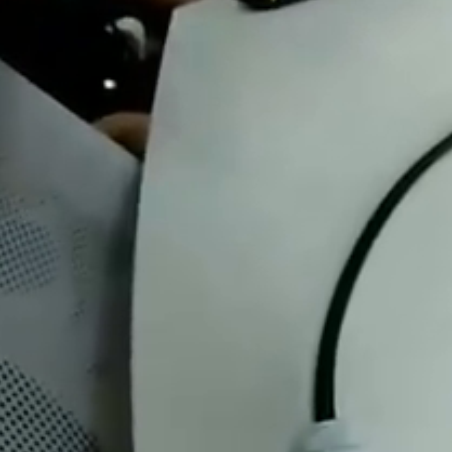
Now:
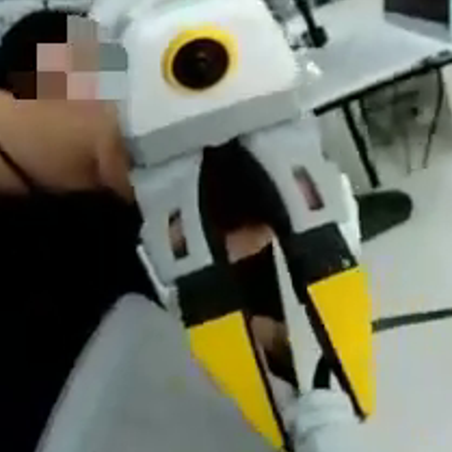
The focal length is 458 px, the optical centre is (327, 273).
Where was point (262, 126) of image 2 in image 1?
moved
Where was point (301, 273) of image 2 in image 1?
moved
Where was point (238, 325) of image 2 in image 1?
moved
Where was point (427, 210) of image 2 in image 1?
out of view
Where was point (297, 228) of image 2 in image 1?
moved
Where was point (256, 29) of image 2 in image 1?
moved
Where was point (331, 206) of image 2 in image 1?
moved
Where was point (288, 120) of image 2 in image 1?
moved
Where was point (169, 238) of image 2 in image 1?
moved
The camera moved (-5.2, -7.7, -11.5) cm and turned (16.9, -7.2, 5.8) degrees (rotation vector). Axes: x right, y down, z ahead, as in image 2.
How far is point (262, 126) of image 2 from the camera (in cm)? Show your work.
Same point in image 1: it moved, so can't triangulate
Depth by eye ≈ 18.9 cm
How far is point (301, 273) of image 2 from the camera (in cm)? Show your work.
Same point in image 1: it moved, so can't triangulate
Depth by eye ≈ 15.6 cm
